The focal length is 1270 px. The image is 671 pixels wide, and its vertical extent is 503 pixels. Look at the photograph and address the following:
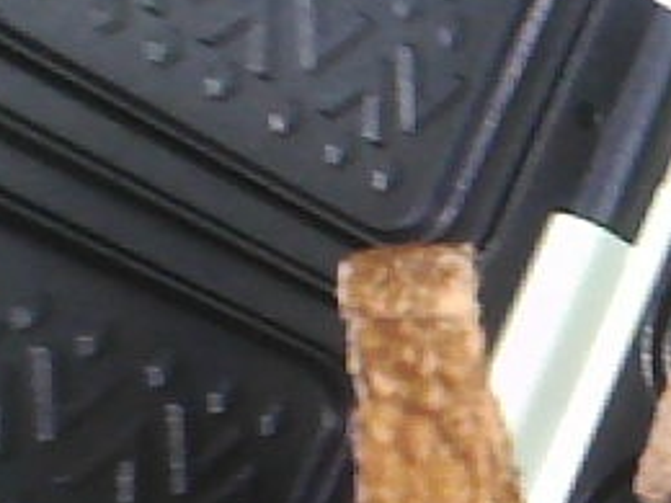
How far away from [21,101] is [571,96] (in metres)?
0.11

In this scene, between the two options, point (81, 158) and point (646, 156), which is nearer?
point (81, 158)

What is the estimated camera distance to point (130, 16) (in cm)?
23.5

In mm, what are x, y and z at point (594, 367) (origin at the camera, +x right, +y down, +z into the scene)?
(55, 24, 264)

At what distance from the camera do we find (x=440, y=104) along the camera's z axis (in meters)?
0.26

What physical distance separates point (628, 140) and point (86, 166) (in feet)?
0.38

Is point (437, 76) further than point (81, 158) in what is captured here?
Yes

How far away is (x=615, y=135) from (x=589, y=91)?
1.1cm

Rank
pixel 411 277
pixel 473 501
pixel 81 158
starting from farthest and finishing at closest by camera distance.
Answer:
pixel 81 158
pixel 411 277
pixel 473 501

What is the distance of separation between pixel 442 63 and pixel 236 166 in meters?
0.05

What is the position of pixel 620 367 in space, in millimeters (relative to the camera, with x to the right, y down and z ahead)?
(59, 24, 260)

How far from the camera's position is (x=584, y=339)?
0.27 metres

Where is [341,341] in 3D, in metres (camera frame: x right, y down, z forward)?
(0.001, 0.018, 0.256)

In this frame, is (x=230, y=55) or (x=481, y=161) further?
(x=481, y=161)

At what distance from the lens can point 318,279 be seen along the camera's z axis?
0.25 metres

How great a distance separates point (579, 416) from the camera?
0.858 ft

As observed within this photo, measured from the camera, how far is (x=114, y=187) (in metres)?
0.23

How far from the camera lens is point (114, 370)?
0.23 meters

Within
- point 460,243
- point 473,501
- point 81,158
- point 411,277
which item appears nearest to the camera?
point 473,501

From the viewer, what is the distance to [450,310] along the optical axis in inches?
4.58

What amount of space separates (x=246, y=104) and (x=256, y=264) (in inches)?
1.19

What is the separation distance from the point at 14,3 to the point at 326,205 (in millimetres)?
67

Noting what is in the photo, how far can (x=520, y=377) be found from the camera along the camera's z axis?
10.28 inches
